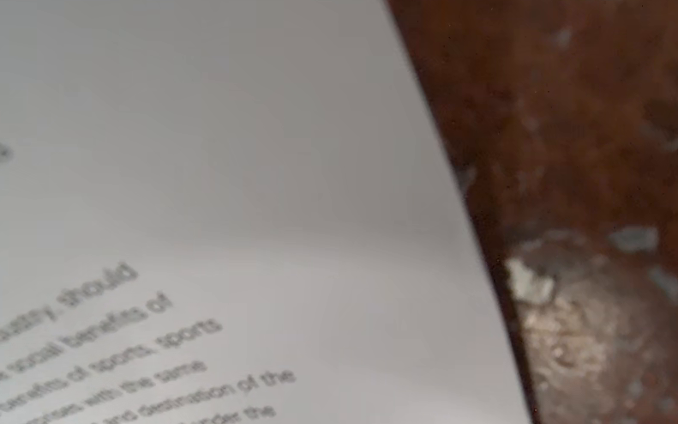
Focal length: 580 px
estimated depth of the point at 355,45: 68 millimeters.
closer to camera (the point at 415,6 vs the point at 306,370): The point at 415,6.
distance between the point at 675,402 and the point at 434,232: 34 millimeters.
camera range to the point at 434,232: 71 millimeters.
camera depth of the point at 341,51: 68 millimeters.
